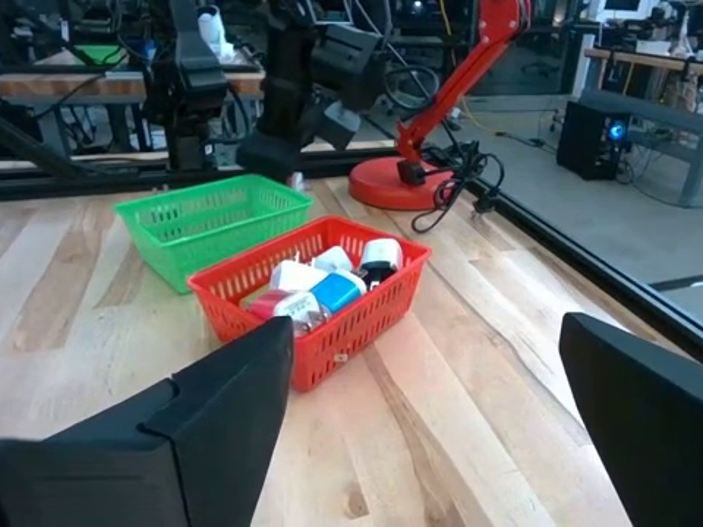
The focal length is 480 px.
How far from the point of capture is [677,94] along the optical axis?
2982 millimetres

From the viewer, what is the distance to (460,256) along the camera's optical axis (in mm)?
494

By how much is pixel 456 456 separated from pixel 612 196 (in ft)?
10.40

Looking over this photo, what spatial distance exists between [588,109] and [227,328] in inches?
134.51

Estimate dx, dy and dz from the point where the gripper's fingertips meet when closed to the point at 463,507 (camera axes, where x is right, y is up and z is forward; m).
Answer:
(0.040, -0.114, 0.146)

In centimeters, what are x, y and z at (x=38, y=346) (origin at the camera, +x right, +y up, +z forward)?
(-22.6, -6.0, 36.7)

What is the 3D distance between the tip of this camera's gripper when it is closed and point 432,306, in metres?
0.32

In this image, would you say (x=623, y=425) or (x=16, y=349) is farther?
(x=16, y=349)

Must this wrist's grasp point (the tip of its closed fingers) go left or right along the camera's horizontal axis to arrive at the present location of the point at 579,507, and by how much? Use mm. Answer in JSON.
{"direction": "right", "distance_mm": 104}

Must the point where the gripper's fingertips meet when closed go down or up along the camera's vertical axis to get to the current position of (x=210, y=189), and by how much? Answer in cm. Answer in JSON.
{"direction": "up", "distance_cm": 9.5}

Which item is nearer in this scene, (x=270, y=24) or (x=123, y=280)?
(x=123, y=280)

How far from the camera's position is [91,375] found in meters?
0.34

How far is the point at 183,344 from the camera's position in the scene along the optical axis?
367mm

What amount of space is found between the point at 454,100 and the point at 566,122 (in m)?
3.22

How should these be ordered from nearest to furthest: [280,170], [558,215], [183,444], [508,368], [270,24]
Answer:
1. [183,444]
2. [508,368]
3. [270,24]
4. [280,170]
5. [558,215]

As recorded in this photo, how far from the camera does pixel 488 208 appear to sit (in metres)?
0.56

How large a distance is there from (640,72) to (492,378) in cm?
383.7

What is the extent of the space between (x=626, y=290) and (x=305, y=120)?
37.7 cm

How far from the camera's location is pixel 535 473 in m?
0.27

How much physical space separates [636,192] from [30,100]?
3213mm

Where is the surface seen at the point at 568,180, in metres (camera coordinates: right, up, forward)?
(1.520, 0.579, 3.200)

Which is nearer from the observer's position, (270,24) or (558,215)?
(270,24)

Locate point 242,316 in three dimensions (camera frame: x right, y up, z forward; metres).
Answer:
(-0.068, -0.034, 0.309)

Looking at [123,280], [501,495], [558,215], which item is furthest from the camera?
[558,215]

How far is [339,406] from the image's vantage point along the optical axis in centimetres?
30.8

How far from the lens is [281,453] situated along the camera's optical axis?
10.94 inches

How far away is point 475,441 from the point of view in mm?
291
